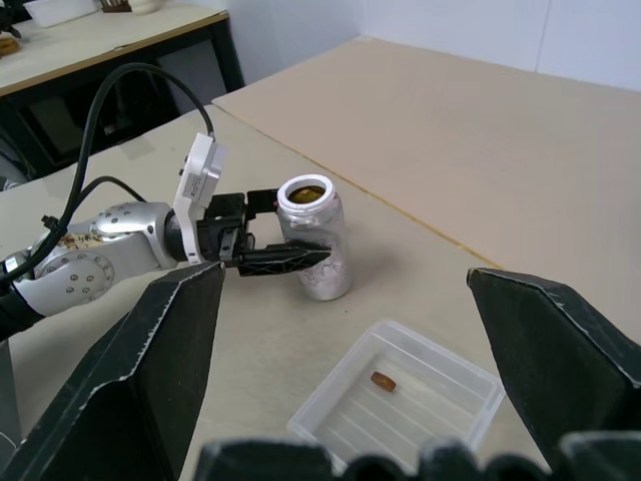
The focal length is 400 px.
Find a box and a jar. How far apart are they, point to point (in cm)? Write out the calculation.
Box: at (444, 396), depth: about 28.0 cm
Jar: at (310, 205), depth: about 30.6 cm
Offset across the image: about 16.7 cm
Depth offset = 30.6 - 28.0 = 2.6 cm
Distance = sqrt(offset across the image^2 + depth offset^2) = sqrt(16.7^2 + 2.6^2) = 16.9 cm
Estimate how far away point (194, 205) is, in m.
0.307
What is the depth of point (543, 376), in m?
0.073
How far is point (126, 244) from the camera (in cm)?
32.1
